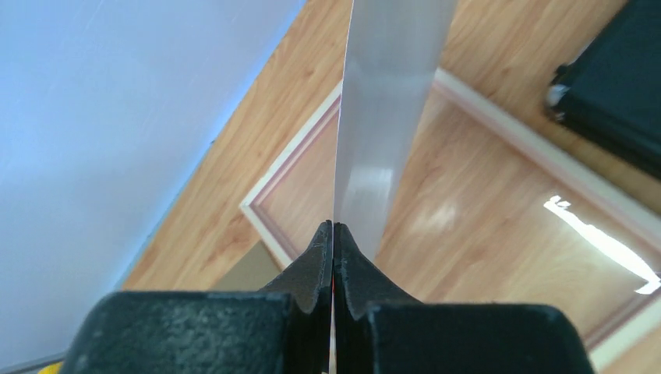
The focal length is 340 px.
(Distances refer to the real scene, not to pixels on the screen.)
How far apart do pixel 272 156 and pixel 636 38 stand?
0.448m

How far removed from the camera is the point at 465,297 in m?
0.390

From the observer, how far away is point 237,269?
532mm

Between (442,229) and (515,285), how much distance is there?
0.099 m

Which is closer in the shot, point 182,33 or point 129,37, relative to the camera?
point 129,37

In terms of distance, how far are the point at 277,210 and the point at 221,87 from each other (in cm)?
22.3

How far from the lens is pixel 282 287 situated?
0.080 meters

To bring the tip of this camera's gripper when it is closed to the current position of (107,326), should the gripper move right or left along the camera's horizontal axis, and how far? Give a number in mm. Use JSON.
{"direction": "left", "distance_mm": 21}

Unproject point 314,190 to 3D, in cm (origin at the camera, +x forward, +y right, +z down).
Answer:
(49.4, -3.2, 0.0)

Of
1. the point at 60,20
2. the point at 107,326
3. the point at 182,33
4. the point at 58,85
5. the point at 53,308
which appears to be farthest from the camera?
the point at 53,308

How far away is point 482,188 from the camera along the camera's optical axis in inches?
15.70

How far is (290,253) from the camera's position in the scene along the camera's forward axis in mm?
494

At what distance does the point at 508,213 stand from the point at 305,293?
14.53 inches

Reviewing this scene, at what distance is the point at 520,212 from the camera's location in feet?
1.241

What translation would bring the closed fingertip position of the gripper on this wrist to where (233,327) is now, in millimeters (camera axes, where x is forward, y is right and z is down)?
(-117, -8, -4)

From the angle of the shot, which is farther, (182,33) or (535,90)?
(182,33)

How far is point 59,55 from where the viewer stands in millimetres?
373

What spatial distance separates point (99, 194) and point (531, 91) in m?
0.621

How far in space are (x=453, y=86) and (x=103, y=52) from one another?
0.428 metres

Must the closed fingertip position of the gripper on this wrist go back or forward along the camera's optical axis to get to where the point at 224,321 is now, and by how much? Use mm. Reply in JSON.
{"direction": "back", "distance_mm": 117}

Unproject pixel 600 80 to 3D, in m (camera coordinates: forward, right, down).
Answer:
(0.310, 0.246, -0.102)

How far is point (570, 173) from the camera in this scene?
1.167 feet

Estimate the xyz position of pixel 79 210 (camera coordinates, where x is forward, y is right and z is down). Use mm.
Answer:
(512, -395, 31)

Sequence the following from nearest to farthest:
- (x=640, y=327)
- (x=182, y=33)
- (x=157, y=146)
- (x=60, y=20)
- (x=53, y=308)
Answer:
(x=640, y=327) < (x=60, y=20) < (x=182, y=33) < (x=157, y=146) < (x=53, y=308)

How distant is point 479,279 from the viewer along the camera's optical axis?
0.387 m

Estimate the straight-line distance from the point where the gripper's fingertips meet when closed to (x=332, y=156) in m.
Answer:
0.345

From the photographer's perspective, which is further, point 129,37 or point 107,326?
point 129,37
